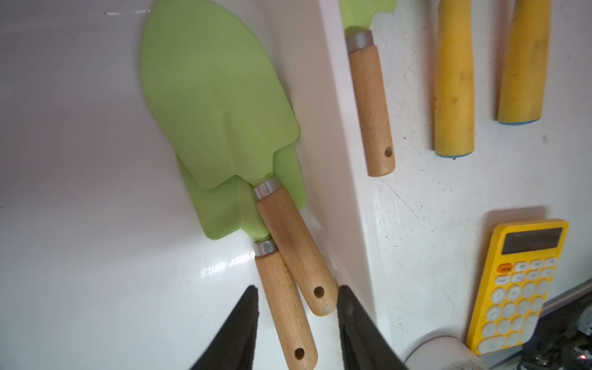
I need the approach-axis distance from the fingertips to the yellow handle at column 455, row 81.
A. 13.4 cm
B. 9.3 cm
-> B
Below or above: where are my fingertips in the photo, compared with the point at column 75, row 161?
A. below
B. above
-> A
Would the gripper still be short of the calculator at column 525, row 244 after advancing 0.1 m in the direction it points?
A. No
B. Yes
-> A
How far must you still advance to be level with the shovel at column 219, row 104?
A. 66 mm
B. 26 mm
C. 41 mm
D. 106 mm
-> A
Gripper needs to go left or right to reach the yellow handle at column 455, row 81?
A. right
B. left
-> A
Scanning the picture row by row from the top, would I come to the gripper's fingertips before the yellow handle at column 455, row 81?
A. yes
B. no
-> B
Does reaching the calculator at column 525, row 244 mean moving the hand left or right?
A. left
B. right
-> B
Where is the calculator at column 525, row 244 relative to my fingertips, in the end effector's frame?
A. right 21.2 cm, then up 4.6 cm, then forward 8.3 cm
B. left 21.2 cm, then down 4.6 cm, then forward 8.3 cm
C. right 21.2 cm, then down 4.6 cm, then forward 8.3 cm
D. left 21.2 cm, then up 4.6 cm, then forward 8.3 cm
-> C
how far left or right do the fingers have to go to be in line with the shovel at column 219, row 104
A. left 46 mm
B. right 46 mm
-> A
